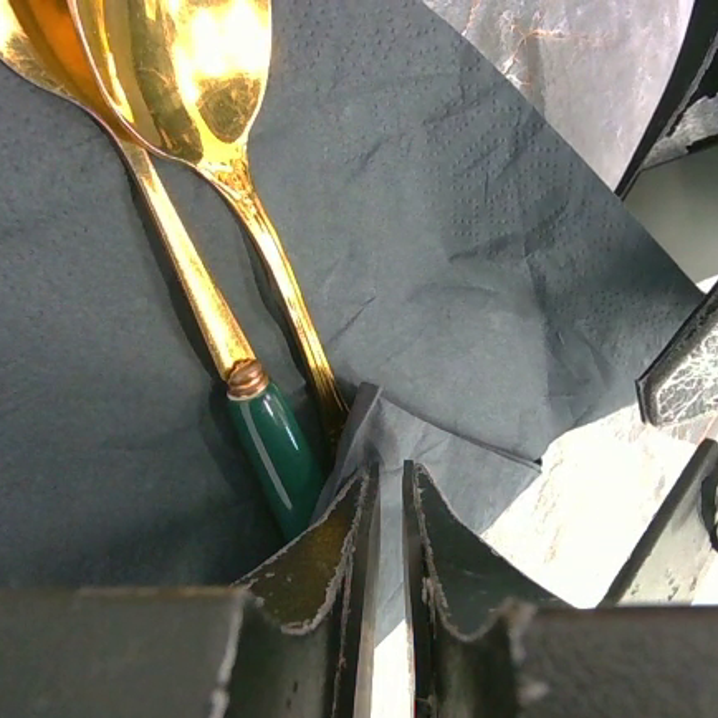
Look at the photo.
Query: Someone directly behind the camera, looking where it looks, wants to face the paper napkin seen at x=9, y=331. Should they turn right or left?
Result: Left
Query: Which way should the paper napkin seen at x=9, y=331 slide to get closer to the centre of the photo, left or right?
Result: Right
